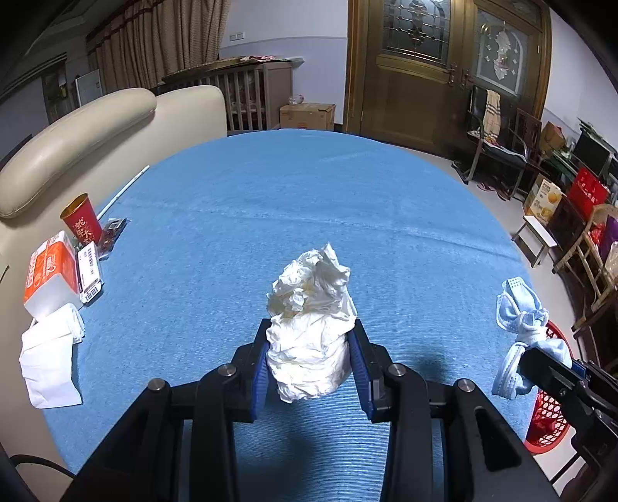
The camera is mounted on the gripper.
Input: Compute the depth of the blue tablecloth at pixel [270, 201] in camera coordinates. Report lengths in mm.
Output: 359
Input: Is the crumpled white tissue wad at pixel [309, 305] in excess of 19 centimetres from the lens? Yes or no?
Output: no
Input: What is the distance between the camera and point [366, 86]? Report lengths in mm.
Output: 1857
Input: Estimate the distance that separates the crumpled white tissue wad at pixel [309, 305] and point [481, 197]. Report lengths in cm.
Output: 221.3
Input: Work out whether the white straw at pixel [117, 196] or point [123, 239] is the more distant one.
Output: white straw at pixel [117, 196]
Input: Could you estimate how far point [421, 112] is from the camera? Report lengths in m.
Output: 1.885
